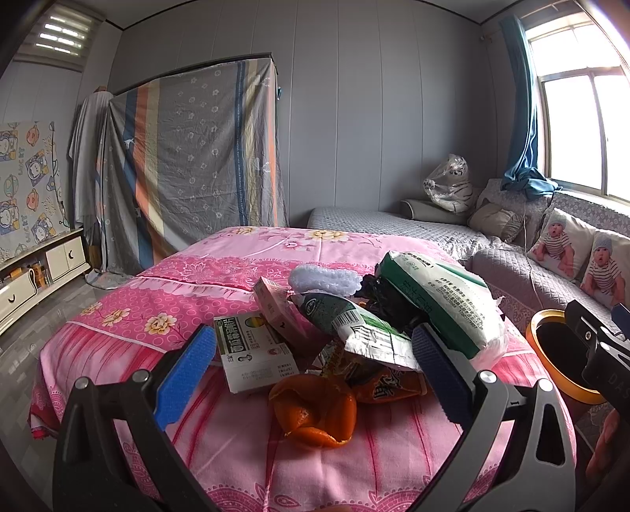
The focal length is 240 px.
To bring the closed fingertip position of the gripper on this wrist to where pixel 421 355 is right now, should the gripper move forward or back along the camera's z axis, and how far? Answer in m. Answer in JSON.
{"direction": "back", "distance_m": 0.035}

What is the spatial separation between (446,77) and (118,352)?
2849 mm

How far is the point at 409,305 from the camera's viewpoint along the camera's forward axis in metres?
0.21

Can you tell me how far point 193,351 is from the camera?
0.09m

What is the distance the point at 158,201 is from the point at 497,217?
252.5 cm

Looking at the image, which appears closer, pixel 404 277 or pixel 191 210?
pixel 404 277

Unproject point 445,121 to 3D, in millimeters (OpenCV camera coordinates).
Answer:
(1264, -1296, 1824)

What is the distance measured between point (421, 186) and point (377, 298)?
2.14m

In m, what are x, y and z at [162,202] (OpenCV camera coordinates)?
(-1.122, -0.391, 1.493)

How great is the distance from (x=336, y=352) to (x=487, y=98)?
2.97m

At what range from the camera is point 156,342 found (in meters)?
0.24

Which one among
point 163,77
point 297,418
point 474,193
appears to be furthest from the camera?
point 474,193

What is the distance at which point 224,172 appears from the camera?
1.46 m

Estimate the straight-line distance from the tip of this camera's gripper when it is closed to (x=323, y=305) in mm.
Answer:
108

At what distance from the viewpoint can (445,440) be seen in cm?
13.0

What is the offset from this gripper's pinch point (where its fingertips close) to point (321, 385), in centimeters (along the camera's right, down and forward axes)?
(0.5, 6.0, 2.9)

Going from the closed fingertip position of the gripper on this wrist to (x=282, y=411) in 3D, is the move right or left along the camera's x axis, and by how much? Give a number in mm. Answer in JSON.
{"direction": "left", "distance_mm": 23}

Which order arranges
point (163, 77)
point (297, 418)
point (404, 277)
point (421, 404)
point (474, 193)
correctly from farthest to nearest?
point (474, 193)
point (163, 77)
point (404, 277)
point (421, 404)
point (297, 418)

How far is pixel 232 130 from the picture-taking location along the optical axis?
1.38m

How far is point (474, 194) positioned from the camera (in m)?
1.82

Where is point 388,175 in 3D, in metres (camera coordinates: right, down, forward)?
(0.658, -0.720, 2.008)

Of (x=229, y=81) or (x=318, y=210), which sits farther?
(x=318, y=210)

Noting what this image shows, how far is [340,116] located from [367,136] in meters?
0.30

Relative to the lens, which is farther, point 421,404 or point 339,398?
point 421,404

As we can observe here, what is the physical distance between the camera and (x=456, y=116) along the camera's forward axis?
1796 mm

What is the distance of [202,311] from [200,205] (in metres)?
1.43

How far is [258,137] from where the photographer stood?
140.1cm
